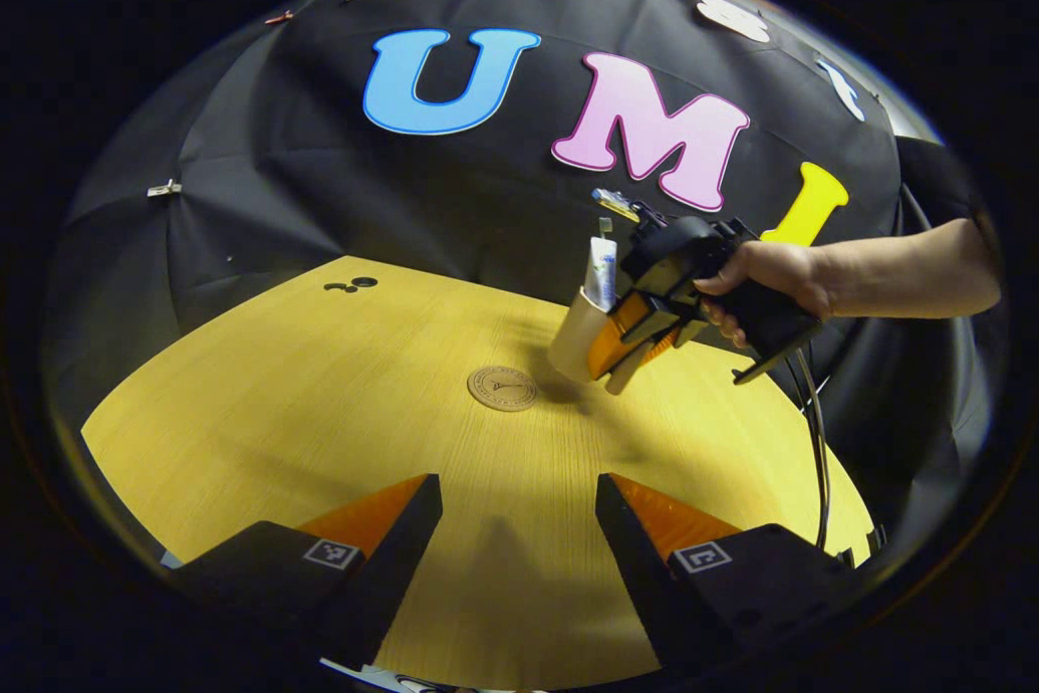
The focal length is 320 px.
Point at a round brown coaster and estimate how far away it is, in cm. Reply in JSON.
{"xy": [503, 388], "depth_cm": 38.1}
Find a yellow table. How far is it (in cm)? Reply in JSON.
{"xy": [333, 402], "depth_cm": 28.1}
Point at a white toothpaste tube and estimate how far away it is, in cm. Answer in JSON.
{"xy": [600, 271], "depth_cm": 31.8}
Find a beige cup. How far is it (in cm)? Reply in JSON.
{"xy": [574, 337], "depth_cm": 33.7}
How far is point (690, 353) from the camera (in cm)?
62.0
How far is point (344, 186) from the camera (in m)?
0.503
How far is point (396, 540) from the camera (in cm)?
8.7
